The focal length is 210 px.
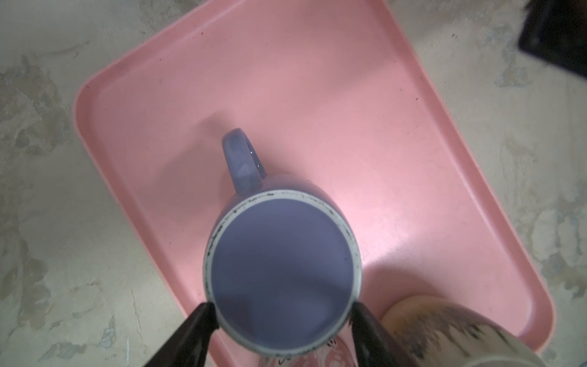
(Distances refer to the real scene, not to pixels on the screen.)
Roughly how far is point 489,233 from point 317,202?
0.196 metres

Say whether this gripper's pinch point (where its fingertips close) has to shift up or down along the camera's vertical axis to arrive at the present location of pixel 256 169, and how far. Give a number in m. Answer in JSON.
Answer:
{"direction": "up", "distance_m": 0.055}

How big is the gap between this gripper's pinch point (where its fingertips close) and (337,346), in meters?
0.116

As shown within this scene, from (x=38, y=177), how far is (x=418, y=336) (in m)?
0.323

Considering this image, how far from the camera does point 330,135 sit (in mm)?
180

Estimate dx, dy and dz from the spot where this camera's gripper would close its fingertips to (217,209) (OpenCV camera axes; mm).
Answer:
(-55, -25, 85)

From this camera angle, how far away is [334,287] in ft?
0.303

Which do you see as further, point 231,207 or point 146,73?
point 146,73

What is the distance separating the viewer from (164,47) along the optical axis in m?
0.176

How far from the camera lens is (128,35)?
0.180 metres

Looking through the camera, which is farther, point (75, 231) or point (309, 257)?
point (75, 231)

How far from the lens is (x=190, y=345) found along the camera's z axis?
71 mm

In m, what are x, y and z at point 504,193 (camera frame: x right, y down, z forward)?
(0.203, 0.014, 0.186)

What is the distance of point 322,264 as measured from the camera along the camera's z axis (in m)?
0.093

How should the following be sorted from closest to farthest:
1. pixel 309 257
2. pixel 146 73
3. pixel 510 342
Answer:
pixel 309 257 < pixel 510 342 < pixel 146 73

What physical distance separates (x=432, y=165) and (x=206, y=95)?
0.679 ft

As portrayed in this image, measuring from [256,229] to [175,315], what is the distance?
153mm

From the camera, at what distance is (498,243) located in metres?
0.182

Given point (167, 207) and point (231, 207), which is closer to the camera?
point (231, 207)

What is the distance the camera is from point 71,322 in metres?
0.181

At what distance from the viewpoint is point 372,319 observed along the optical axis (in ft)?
0.251

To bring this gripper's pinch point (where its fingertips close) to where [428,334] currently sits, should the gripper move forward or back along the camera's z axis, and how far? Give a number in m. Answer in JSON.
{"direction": "forward", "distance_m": 0.040}

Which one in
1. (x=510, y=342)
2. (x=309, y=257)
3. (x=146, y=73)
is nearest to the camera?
(x=309, y=257)

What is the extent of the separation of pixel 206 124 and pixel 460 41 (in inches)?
9.36

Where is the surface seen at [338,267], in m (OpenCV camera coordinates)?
(0.026, 0.038, 0.092)

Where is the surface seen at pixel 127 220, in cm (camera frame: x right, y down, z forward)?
(-13.6, 3.6, 18.1)

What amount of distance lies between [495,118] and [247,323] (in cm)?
25.5
